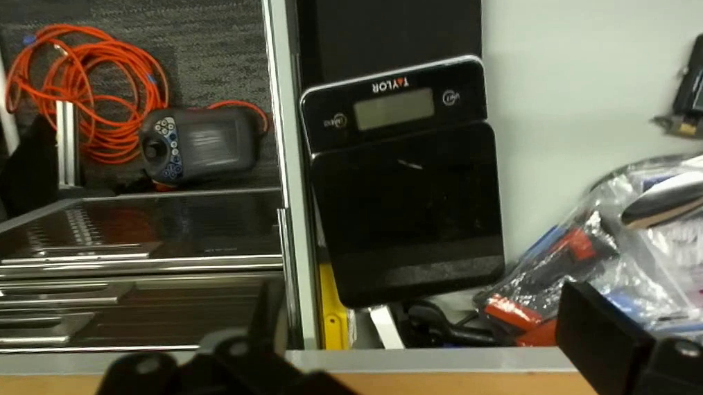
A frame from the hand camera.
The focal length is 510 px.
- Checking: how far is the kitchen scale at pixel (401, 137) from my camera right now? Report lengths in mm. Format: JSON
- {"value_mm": 408}
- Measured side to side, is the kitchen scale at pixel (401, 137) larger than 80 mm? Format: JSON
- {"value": true}
